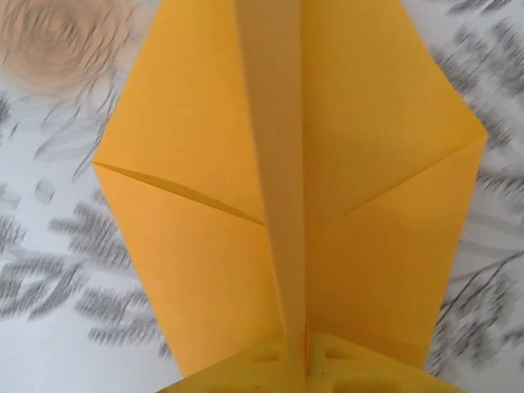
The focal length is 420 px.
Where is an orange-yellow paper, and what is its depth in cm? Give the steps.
Location: (264, 246)
Edge pixels: (95, 157), (479, 157)
Span in the image = 479 - 95 = 384 px
Real span: about 8.1 cm
Distance from the camera = focal length * real span / span in the image = 420 * 8.1 / 384 = 8.9 cm
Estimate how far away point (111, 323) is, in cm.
10.6
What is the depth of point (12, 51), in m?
0.116
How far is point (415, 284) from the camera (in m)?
0.093
